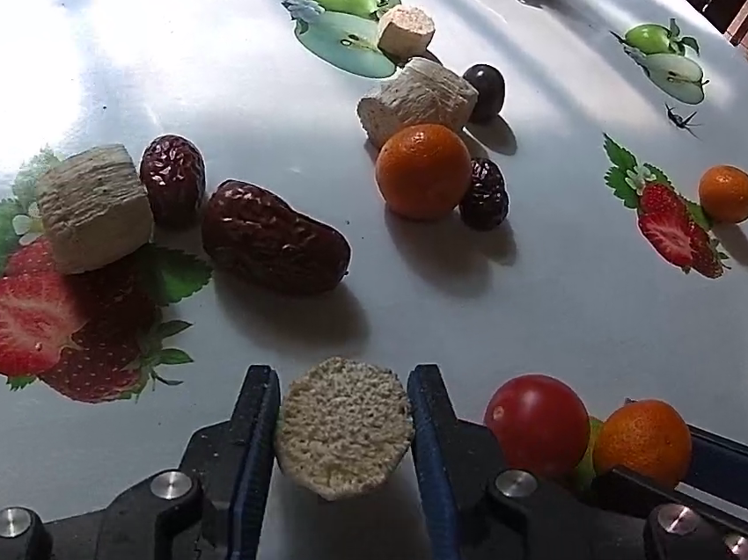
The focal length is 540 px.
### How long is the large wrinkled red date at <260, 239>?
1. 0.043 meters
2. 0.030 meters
1

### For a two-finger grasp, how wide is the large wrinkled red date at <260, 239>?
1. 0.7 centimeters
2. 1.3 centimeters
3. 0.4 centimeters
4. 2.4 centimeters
4

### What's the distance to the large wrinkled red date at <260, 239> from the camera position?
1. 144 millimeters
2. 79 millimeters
1

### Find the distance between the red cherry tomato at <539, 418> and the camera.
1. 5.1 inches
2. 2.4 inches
1

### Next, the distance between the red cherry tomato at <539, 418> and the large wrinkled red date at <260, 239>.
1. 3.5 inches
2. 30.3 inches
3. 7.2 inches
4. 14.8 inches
1

